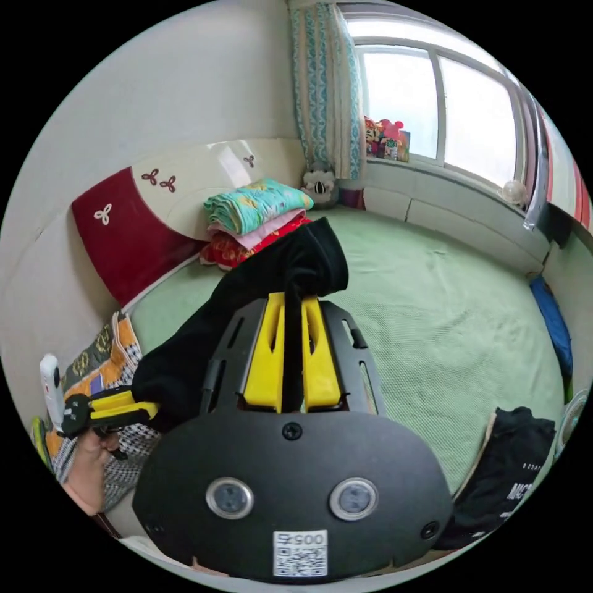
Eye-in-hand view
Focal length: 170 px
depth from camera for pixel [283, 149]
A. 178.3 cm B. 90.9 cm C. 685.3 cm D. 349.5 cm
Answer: B.
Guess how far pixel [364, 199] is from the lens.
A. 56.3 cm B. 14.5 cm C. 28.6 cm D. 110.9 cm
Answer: D.
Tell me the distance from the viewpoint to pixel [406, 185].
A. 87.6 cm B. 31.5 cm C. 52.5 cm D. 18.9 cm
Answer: A.
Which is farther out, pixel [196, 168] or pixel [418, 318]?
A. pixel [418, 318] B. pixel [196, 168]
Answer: B.
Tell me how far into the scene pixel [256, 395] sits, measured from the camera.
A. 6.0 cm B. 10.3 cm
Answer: A.
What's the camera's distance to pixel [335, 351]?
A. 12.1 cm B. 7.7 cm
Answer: B.
